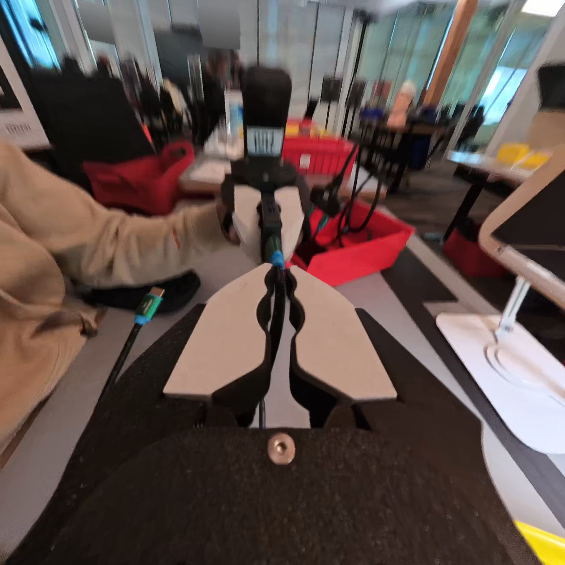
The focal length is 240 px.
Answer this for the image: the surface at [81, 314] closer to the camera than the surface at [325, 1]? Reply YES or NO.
YES
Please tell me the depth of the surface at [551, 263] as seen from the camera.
30.1 cm
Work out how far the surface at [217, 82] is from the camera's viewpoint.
263.8 cm
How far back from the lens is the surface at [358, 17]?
336.0 cm
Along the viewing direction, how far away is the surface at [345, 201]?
87.4 cm
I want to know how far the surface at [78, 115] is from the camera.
90.6 cm
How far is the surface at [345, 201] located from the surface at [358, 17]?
433.9 cm
